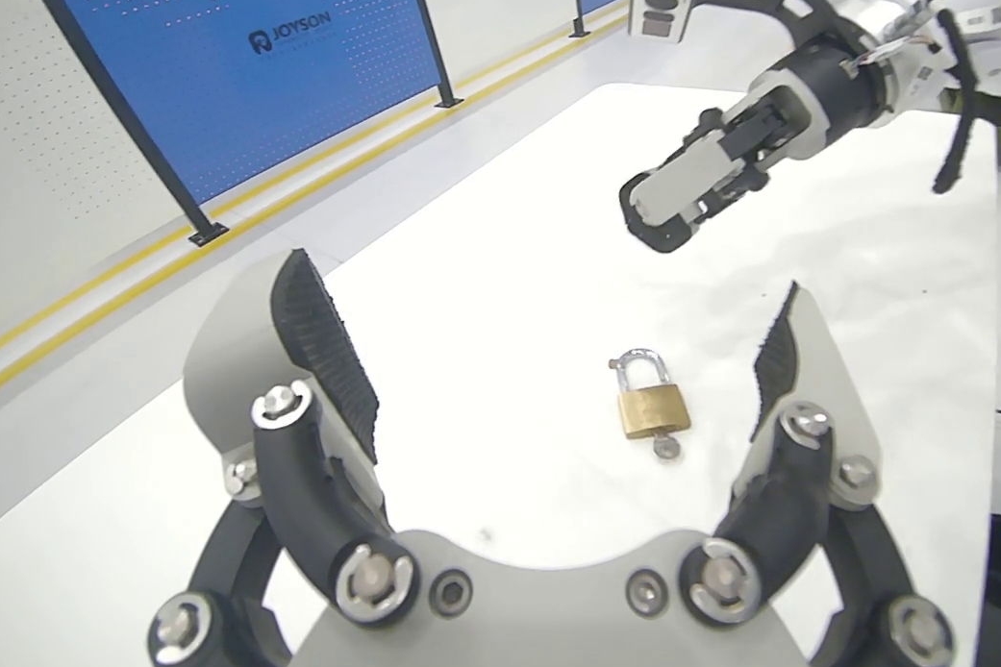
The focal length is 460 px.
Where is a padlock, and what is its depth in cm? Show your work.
Position in the image: (647, 411)
Edge pixels: (618, 400), (675, 384)
Apparent span = √((675 − 618)² + (400 − 384)²) = 59 px
Real span ≈ 4.2 cm
Distance from the camera = focal length × real span / apparent span = 460 × 4.2 / 59 = 32.7 cm
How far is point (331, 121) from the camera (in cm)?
223.3
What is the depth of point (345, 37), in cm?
215.2
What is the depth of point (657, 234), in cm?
26.5
